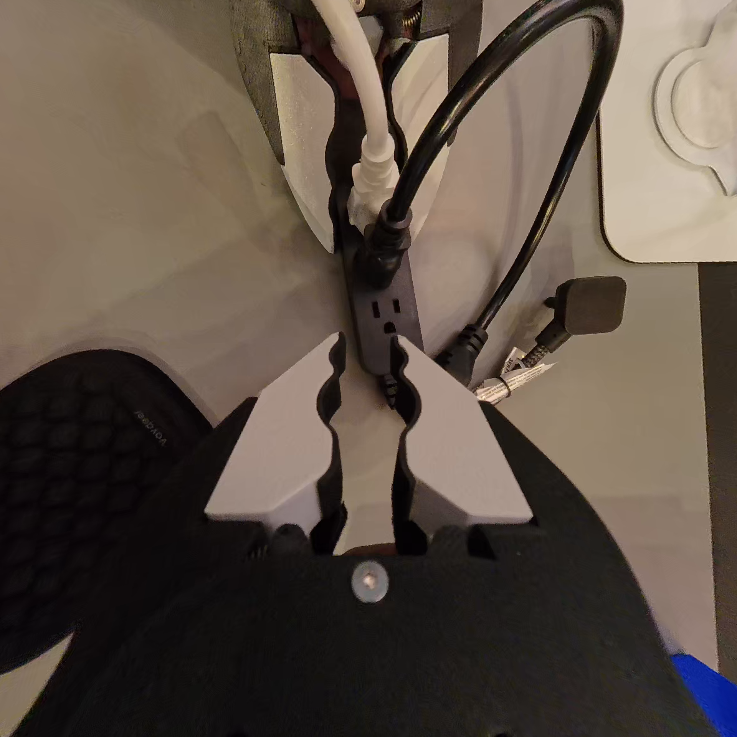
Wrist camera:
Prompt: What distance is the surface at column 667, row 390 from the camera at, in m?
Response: 0.239 metres

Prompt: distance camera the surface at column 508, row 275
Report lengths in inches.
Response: 8.0 inches

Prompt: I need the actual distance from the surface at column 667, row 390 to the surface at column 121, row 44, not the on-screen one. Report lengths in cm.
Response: 43.9 centimetres

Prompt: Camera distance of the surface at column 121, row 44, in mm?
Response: 186 millimetres

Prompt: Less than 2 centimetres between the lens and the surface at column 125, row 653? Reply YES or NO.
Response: NO

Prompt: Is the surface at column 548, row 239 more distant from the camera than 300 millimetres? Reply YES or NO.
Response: NO

